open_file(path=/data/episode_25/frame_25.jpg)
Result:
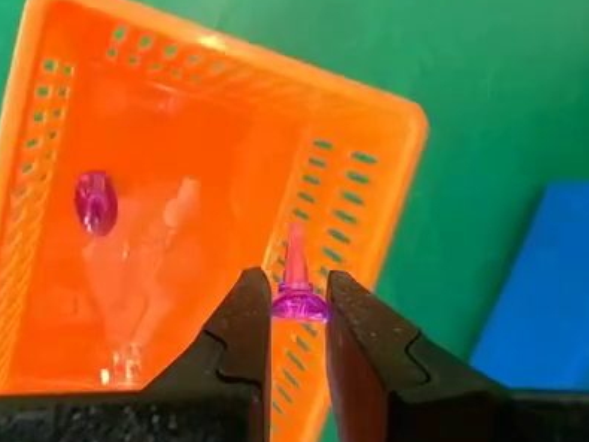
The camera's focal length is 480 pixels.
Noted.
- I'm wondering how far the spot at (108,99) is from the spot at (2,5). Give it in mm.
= 43
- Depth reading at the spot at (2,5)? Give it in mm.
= 144
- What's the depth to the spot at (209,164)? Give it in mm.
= 182
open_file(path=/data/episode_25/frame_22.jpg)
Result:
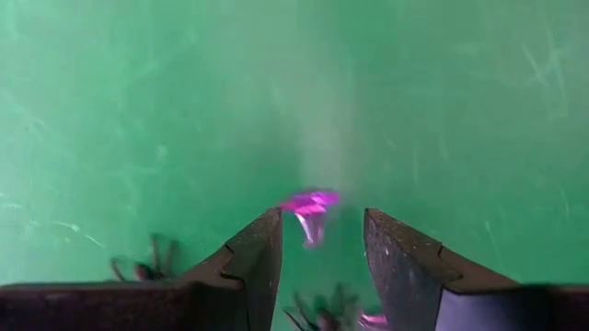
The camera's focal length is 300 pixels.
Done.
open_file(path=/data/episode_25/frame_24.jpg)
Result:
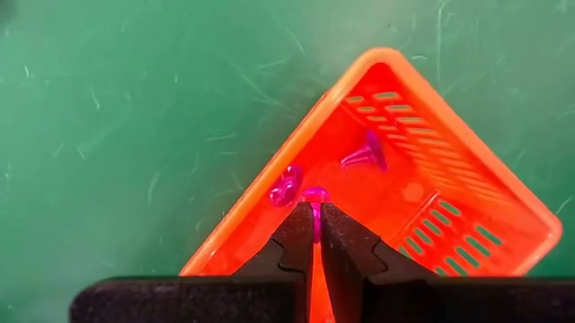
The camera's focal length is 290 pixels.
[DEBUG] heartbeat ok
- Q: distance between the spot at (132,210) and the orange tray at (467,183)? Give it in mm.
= 163
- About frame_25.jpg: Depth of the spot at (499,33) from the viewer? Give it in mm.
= 220
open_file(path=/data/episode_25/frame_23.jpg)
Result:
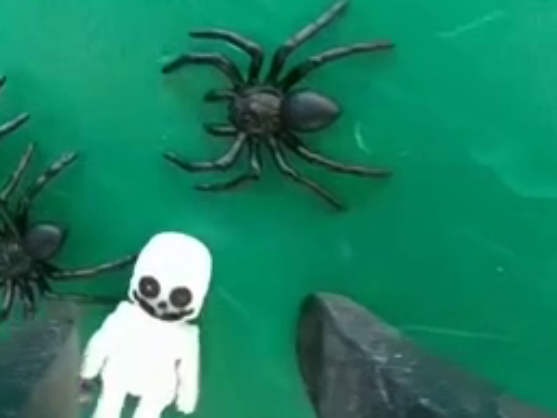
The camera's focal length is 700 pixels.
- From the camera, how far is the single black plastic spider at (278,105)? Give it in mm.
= 103
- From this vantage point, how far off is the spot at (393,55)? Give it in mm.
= 101
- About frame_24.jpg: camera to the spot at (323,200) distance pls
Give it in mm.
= 158
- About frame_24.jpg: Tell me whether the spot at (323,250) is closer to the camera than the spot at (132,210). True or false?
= true
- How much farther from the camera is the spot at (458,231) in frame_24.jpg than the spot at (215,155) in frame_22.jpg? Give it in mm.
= 28
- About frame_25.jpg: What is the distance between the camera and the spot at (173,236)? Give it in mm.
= 185
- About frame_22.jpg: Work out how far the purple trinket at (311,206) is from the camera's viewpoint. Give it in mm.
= 120
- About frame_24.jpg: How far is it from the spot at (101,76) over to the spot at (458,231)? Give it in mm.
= 185
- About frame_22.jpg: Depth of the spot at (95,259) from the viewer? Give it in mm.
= 112
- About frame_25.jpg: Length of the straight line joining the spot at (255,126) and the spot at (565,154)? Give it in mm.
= 169
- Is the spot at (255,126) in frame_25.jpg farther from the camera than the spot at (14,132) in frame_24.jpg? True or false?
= true
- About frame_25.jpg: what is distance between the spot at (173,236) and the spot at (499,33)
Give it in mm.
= 168
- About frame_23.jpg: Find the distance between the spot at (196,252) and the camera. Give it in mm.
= 108
